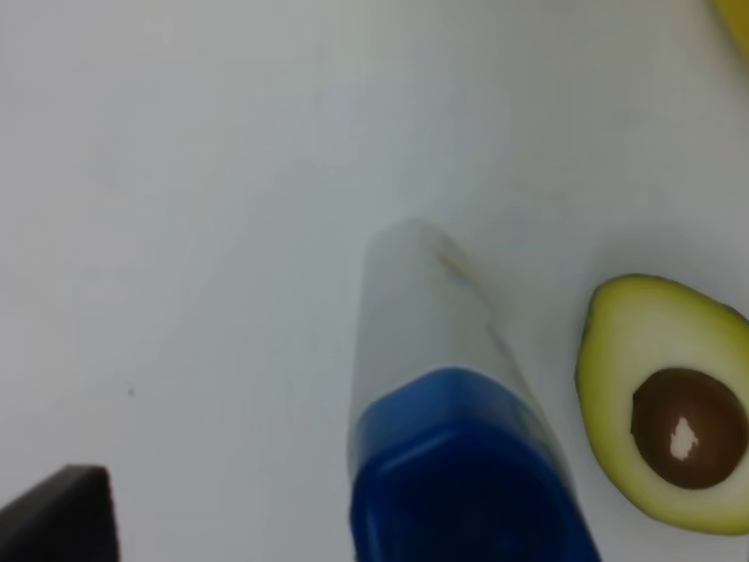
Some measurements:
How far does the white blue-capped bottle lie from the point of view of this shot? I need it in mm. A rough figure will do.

117 millimetres.

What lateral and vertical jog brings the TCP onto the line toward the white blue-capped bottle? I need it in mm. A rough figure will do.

3 millimetres to the right and 1 millimetre down.

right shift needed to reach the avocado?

Yes.

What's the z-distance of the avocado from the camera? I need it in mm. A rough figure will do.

245 millimetres.

